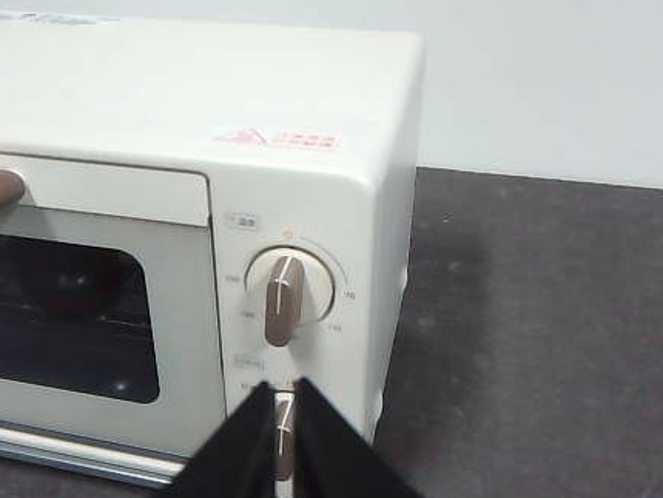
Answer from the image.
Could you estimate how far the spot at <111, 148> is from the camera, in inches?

Approximately 10.3 in.

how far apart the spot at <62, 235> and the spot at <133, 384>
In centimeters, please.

Straight line: 8.4 cm.

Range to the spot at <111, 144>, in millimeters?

Around 263 mm.

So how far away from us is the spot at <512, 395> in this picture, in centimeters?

The camera is 44.4 cm from the spot at <512, 395>.

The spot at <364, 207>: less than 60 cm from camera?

yes

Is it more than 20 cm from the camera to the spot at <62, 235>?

yes

